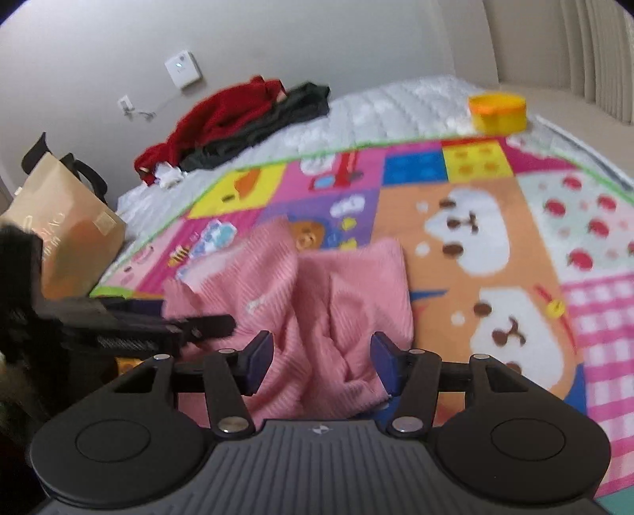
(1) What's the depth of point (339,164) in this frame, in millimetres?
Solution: 498 mm
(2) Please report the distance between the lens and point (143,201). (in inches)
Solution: 34.4 in
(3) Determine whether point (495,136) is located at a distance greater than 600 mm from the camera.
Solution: No
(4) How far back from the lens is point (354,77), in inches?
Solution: 41.3 in
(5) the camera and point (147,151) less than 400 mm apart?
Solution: No
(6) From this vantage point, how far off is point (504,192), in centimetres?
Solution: 31.4 cm
